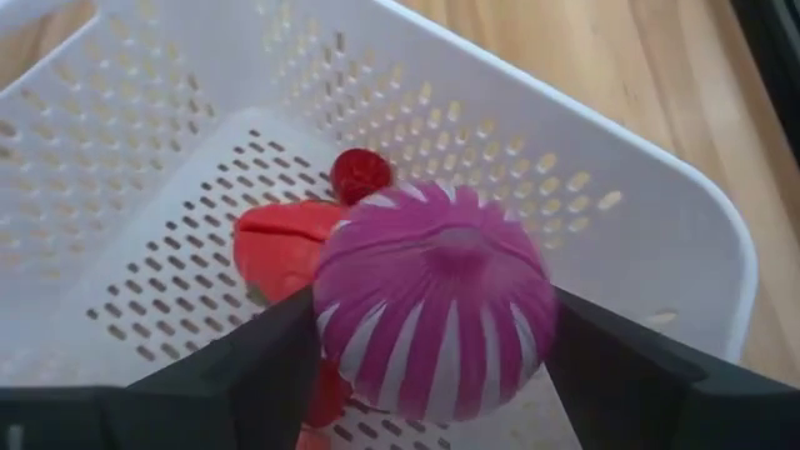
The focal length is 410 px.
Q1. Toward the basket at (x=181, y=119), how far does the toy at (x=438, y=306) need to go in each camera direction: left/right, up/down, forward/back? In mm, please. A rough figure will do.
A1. 95mm left, then 59mm up, then 90mm forward

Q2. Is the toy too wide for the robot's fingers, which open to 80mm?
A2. no

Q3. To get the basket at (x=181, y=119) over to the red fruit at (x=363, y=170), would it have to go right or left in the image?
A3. right

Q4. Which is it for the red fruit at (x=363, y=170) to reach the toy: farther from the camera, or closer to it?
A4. closer

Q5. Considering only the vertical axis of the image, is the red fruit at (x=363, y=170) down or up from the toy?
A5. up

